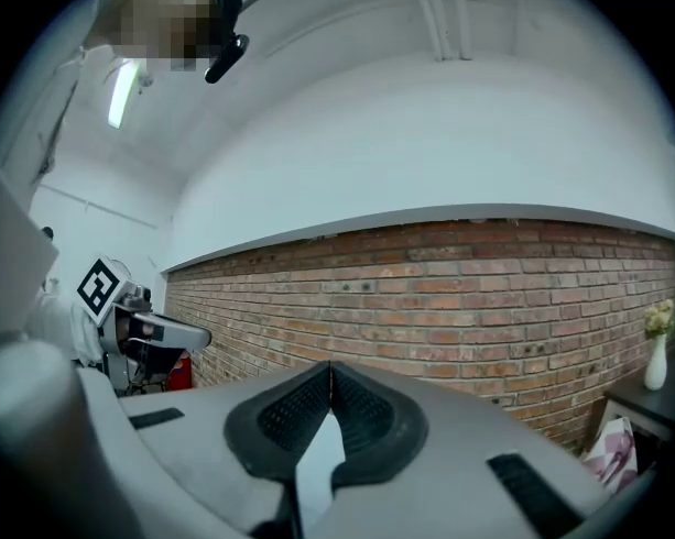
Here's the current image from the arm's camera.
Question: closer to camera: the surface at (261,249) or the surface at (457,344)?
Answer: the surface at (457,344)

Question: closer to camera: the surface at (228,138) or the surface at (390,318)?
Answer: the surface at (390,318)

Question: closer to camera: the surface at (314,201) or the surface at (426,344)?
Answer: the surface at (426,344)

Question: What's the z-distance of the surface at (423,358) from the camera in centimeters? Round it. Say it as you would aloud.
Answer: forty-nine centimetres

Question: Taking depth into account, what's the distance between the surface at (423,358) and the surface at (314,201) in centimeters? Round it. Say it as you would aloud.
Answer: seventy-one centimetres

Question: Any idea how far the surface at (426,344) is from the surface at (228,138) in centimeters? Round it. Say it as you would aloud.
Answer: two hundred fifty-two centimetres

